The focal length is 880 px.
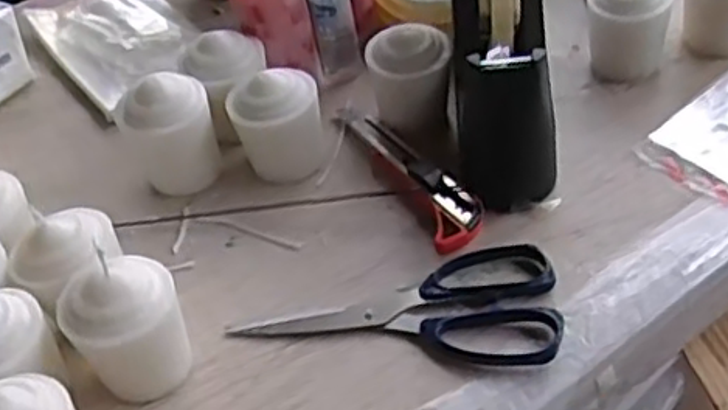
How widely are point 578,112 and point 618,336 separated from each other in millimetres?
197

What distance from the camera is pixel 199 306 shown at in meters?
0.518

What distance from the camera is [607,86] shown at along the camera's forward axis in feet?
2.054

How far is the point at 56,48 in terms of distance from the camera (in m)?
0.711

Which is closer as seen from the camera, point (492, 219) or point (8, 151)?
point (492, 219)

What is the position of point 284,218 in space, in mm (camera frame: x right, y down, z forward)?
(-49, 9, 565)

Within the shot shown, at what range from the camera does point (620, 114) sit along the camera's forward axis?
60.2cm

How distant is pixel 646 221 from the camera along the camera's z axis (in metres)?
0.517

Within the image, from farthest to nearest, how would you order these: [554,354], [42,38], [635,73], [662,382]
[42,38] → [635,73] → [662,382] → [554,354]

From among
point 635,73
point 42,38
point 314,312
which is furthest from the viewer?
point 42,38

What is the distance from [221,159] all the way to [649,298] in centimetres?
29.7

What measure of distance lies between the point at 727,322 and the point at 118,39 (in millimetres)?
496

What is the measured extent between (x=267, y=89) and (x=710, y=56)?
31.7cm

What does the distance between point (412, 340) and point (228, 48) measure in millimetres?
243

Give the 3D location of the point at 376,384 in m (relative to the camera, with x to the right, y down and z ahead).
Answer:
(0.007, 0.096, 0.462)

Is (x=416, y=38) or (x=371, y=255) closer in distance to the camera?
(x=371, y=255)

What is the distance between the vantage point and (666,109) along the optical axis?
60.5cm

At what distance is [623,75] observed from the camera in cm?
61.8

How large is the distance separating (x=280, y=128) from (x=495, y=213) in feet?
0.473

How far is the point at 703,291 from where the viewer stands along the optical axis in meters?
0.494

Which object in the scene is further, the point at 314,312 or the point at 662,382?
the point at 662,382

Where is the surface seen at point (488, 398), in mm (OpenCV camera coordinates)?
(65, 100, 445)

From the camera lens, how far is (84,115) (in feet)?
2.203
